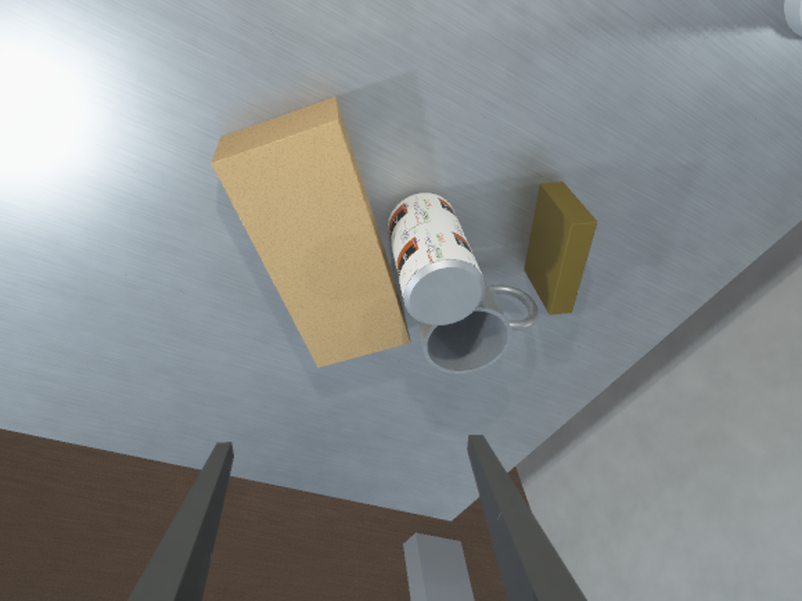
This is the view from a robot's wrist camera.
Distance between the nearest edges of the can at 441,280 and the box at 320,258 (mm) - 9 mm
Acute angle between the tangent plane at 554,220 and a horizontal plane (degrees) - 90°
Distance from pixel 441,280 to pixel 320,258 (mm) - 116 mm
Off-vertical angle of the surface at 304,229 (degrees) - 90°
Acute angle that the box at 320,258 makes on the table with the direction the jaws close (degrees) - 73°
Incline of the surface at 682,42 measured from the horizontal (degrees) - 0°
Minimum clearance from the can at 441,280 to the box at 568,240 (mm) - 80 mm
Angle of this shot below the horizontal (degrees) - 51°
